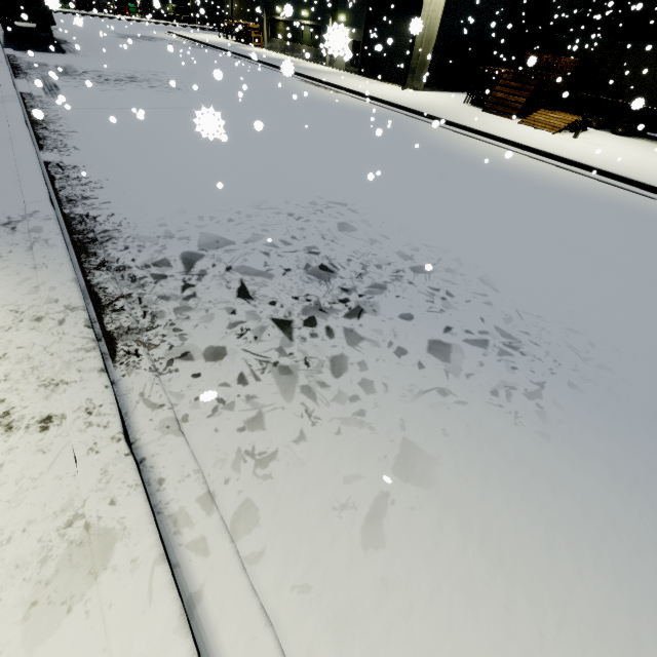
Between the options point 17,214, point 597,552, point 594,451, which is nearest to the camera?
point 597,552

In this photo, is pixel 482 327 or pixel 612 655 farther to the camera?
pixel 482 327

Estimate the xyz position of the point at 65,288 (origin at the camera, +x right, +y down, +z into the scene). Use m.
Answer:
(-3.07, -0.46, 3.83)

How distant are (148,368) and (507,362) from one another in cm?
424

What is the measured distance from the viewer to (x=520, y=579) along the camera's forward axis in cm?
248

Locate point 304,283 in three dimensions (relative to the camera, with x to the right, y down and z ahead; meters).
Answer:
(-0.36, -0.67, 4.95)

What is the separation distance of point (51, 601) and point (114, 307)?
117 inches

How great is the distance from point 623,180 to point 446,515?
13.8 m

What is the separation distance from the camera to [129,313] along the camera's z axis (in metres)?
4.02

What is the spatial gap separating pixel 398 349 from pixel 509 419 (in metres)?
1.42

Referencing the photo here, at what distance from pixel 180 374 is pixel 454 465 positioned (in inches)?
114

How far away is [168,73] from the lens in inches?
695

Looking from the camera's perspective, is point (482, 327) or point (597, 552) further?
point (482, 327)

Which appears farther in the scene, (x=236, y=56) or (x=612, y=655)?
(x=236, y=56)

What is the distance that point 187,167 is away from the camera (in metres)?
7.91

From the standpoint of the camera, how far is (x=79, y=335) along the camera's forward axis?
3348 millimetres

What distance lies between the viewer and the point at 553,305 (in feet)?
17.3

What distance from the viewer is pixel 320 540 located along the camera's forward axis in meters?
2.53

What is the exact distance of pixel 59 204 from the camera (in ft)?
18.9

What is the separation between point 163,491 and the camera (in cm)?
259

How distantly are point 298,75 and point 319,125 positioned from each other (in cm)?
1343

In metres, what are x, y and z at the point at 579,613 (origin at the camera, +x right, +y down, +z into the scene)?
(1.82, 2.06, 2.38)

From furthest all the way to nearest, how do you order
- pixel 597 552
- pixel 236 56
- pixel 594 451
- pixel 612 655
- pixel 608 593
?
pixel 236 56 > pixel 594 451 > pixel 597 552 > pixel 608 593 > pixel 612 655
